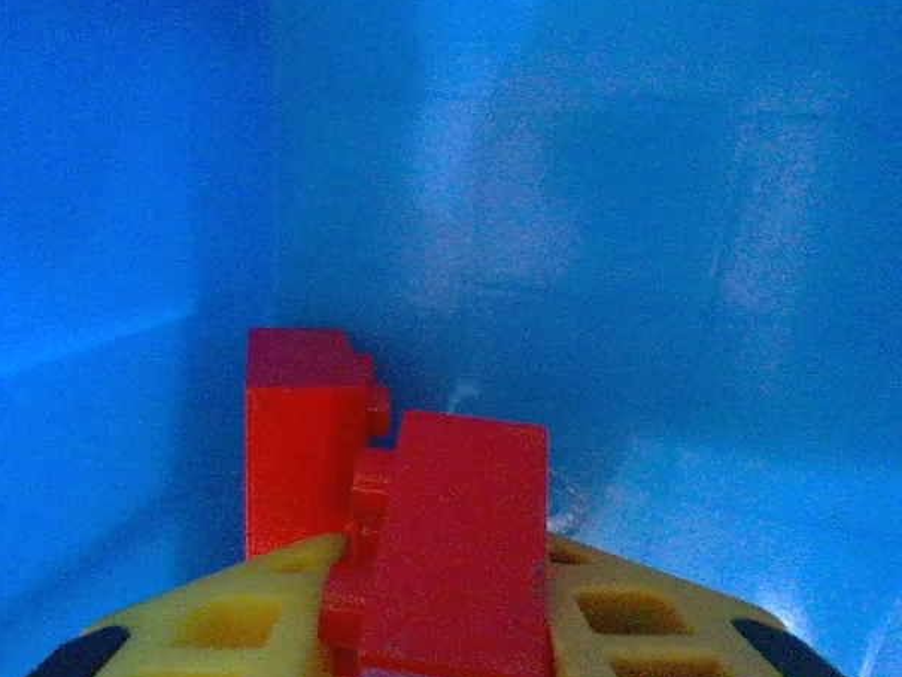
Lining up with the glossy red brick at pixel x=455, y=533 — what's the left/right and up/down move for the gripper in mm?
right: 3 mm / up: 24 mm
